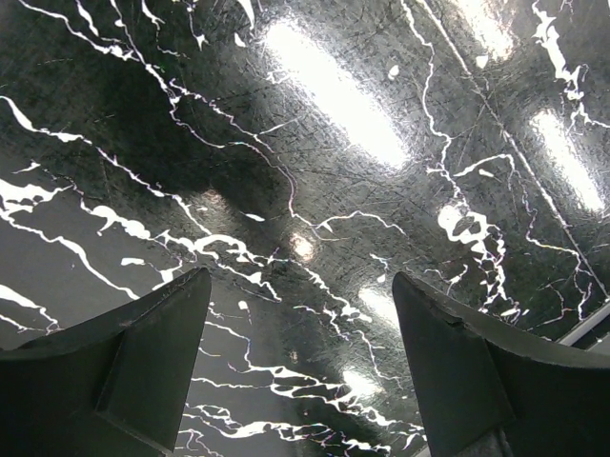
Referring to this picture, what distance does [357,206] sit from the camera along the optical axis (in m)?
0.214

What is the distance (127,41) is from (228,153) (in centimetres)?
6.2

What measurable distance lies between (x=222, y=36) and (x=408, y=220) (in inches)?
5.61

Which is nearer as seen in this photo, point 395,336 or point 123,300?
point 123,300

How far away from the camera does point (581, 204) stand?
0.839ft

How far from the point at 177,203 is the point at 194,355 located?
0.285ft

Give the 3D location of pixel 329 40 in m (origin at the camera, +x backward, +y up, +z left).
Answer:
(-0.169, 0.088, -0.010)

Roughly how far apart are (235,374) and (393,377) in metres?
0.127

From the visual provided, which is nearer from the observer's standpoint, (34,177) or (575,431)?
(575,431)

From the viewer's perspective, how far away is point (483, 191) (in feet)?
0.756

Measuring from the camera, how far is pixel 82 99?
0.515 ft

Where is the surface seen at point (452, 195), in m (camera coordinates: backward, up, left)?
(-0.226, 0.022, -0.089)

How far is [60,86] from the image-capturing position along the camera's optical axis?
0.502ft

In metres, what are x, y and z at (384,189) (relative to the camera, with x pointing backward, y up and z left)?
(-0.213, 0.024, -0.045)

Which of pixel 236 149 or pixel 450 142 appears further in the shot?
pixel 450 142

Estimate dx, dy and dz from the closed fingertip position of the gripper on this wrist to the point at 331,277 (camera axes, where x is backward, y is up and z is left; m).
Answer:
(-0.085, -0.009, -0.017)

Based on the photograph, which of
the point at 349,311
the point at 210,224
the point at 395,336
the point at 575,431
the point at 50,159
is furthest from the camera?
the point at 395,336

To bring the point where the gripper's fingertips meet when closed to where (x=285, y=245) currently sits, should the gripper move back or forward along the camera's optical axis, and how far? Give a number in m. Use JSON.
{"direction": "forward", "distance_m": 0.065}

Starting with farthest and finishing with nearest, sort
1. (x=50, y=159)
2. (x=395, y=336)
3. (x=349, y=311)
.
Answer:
(x=395, y=336) → (x=349, y=311) → (x=50, y=159)

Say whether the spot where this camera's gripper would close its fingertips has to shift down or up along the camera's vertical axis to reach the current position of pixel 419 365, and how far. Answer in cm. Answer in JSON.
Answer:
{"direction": "down", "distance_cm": 2.3}

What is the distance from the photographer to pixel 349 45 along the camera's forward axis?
17.2 cm

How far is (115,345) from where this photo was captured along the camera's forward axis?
0.078 metres

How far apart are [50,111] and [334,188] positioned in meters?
0.136

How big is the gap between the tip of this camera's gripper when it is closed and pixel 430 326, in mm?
57

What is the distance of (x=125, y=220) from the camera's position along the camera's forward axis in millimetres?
186

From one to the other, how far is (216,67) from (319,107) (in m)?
0.051

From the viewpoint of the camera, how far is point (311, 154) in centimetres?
19.3
